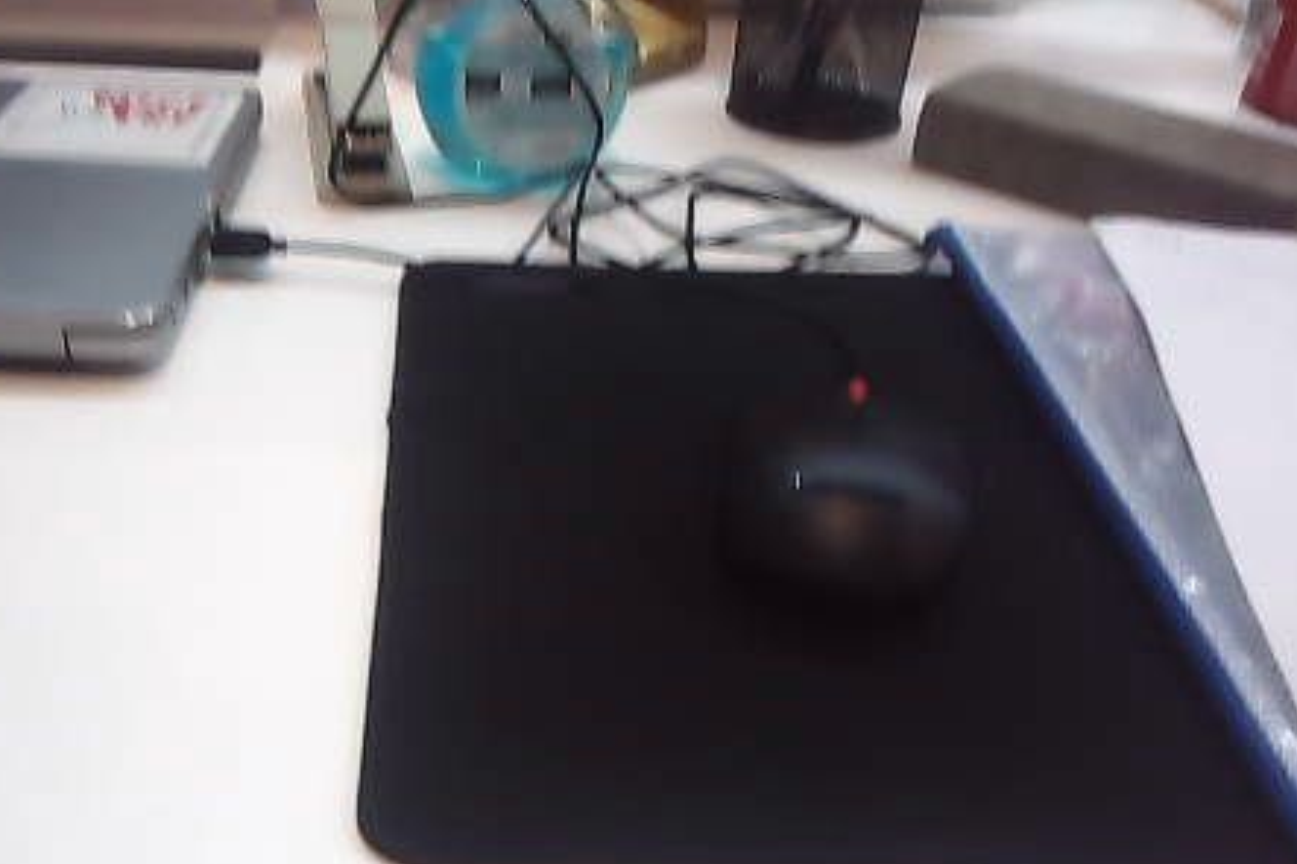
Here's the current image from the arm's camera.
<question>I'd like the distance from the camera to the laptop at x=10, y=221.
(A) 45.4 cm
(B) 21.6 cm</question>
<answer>(A) 45.4 cm</answer>
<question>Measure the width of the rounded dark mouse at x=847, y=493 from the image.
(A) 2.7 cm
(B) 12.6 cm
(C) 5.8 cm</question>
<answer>(C) 5.8 cm</answer>
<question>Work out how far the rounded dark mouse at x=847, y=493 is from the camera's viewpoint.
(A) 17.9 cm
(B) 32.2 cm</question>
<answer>(B) 32.2 cm</answer>
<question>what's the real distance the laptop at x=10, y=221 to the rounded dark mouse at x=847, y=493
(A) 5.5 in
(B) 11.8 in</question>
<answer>(B) 11.8 in</answer>
